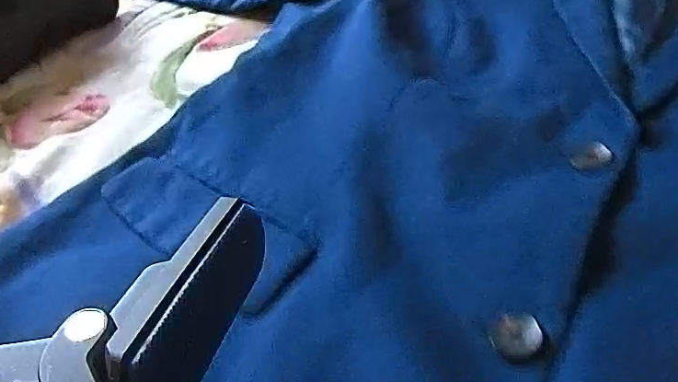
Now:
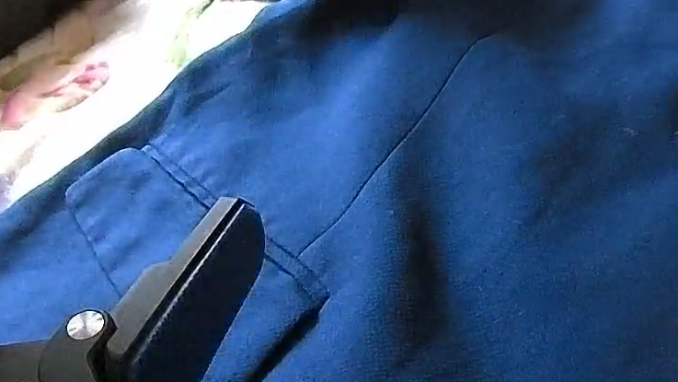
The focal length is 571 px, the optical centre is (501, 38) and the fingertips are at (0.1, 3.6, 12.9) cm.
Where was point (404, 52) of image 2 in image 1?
[361, 86]
